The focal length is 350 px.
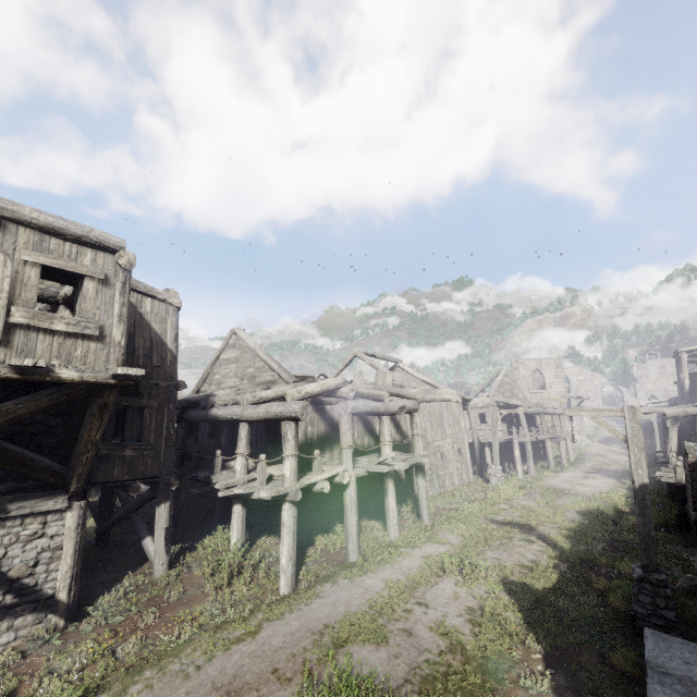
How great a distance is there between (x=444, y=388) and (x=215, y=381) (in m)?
15.0

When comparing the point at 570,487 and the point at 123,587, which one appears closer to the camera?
the point at 123,587

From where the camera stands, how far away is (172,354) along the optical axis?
10711mm

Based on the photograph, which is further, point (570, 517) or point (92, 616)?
point (570, 517)

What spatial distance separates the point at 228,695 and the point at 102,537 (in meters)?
9.87

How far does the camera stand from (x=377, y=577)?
30.6 ft

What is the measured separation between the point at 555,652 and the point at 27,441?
11938 mm

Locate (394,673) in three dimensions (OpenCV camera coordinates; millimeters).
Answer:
(802, 5630, 6035)

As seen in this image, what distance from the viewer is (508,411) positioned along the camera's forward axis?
71.2 feet

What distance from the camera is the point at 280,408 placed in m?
10.5

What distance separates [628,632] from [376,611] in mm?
5370

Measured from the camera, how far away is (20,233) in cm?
655

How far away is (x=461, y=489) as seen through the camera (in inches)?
797

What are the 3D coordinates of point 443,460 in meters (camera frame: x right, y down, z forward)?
(5.76, 6.75, 21.08)

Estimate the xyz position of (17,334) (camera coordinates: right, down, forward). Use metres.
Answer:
(-5.99, -0.25, 6.32)

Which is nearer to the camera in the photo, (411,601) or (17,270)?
(17,270)

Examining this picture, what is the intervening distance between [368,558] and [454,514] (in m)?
6.20

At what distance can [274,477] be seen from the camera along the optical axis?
1155 cm

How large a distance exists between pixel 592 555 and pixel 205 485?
42.8 ft

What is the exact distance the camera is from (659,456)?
3281cm

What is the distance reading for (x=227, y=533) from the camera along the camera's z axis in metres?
12.1

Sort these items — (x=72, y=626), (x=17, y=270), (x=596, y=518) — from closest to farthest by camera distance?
(x=17, y=270) < (x=72, y=626) < (x=596, y=518)

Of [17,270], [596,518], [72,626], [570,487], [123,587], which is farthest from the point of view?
[570,487]
